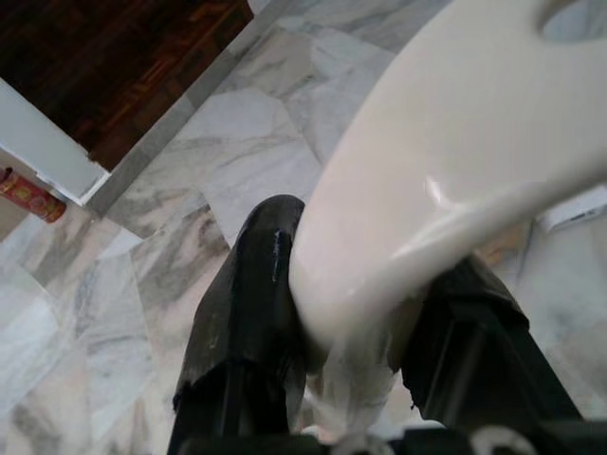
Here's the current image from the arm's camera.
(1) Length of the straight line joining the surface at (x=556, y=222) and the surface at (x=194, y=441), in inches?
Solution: It's about 35.6 inches.
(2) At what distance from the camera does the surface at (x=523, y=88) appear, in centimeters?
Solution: The camera is 5.6 centimeters from the surface at (x=523, y=88).
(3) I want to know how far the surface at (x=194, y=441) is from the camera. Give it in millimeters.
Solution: About 61 millimeters from the camera.
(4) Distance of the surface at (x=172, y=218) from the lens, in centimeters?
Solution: I'd estimate 122.3 centimeters.
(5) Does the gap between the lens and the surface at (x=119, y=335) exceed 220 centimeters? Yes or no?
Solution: No
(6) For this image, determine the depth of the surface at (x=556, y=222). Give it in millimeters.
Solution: 789 millimeters from the camera.
